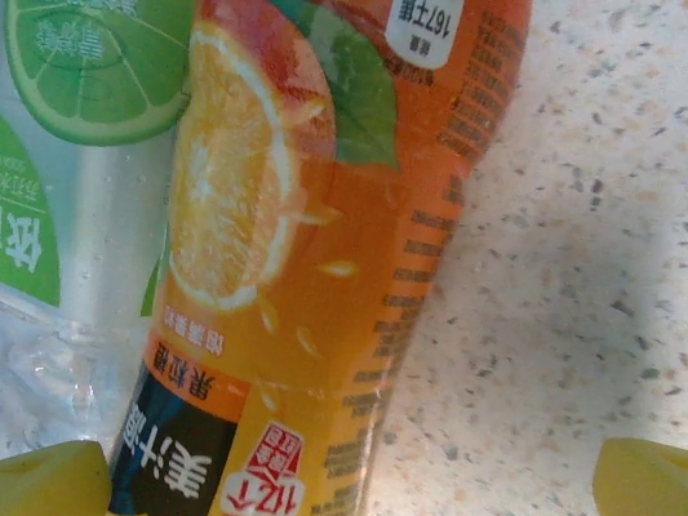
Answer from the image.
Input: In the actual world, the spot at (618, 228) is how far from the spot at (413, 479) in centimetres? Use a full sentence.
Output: The segment joining the spot at (618, 228) and the spot at (413, 479) has a length of 8.2 cm.
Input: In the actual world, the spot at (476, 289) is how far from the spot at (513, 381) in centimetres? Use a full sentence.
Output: The segment joining the spot at (476, 289) and the spot at (513, 381) has a length of 2.4 cm.
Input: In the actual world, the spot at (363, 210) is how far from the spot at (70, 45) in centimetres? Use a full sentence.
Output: The segment joining the spot at (363, 210) and the spot at (70, 45) has a length of 7.1 cm.
